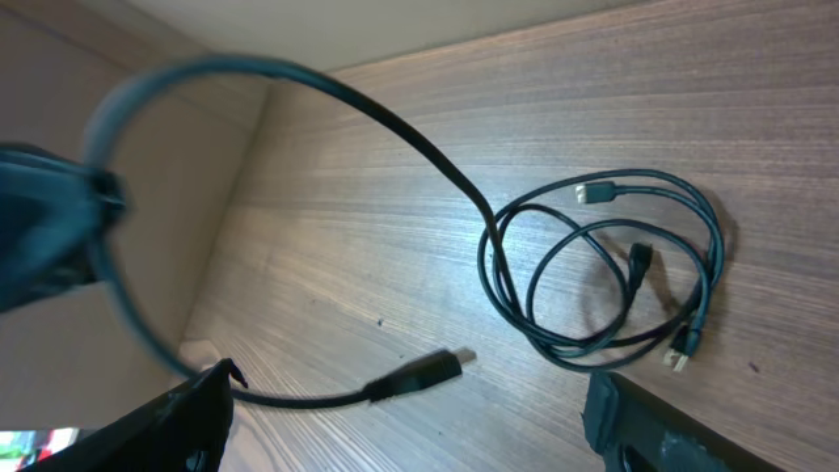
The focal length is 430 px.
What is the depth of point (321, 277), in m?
0.623
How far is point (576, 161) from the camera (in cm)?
39.9
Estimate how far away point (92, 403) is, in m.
0.803
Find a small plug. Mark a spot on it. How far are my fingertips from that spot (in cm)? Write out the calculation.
Where the fingertips would meet: pixel (414, 391), depth ≈ 9.5 cm
Small plug: pixel (595, 192), depth ≈ 37.5 cm
Forward = object depth - fingertip depth = 37.5 - 9.5 = 28.0 cm
Right of the fingertips ≈ 16.0 cm
Down from the fingertips ≈ -7.3 cm
Total distance = √(forward² + right² + down²) = √(28.0² + 16.0² + (-7.3)²) = 33.1 cm
